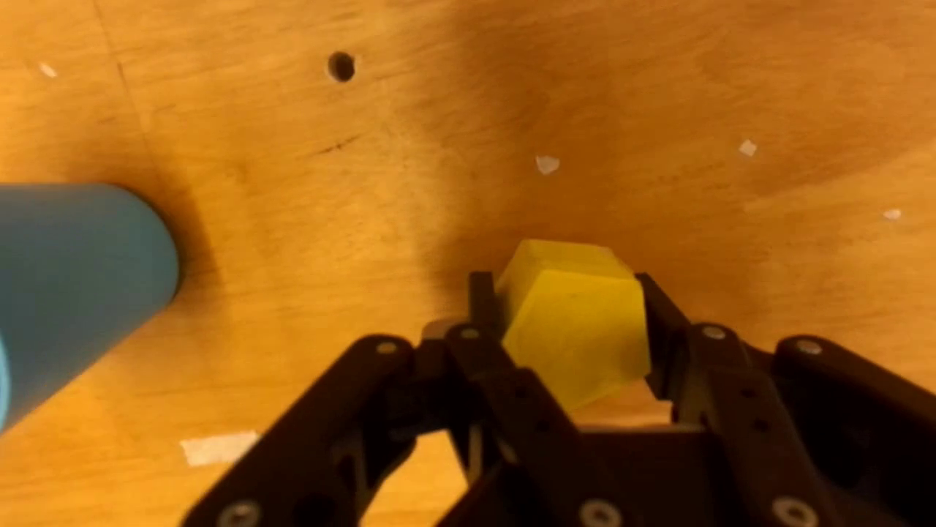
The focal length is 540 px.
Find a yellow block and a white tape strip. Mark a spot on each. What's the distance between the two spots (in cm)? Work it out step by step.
Yellow block: pixel (570, 291), depth ≈ 13.9 cm
White tape strip: pixel (219, 449), depth ≈ 23.1 cm
Gap in the image plane ≈ 15.2 cm
Depth gap = 23.1 − 13.9 = 9.2 cm
Distance = √(gap in the image plane² + depth gap²) = √(15.2² + 9.2²) = 17.8 cm
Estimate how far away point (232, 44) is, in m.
0.181
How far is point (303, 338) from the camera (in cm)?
21.0
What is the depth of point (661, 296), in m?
0.149
